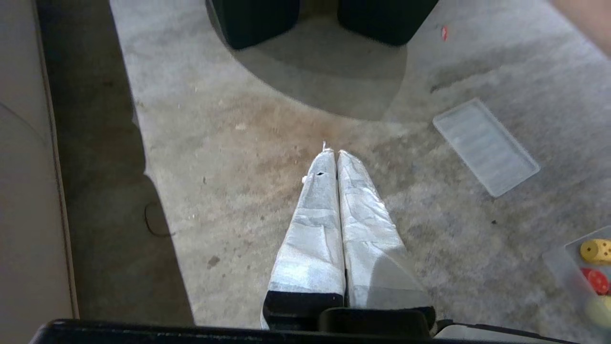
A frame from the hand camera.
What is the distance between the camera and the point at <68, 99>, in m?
Estimated at 0.794 m.
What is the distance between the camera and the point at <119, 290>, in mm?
It's roughly 626 mm from the lens.
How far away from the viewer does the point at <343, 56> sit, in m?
The depth is 0.958 m.
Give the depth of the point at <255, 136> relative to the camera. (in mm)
Maybe 806 mm.
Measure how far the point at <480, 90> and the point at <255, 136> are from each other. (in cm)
~71.2 cm
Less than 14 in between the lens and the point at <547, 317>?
No
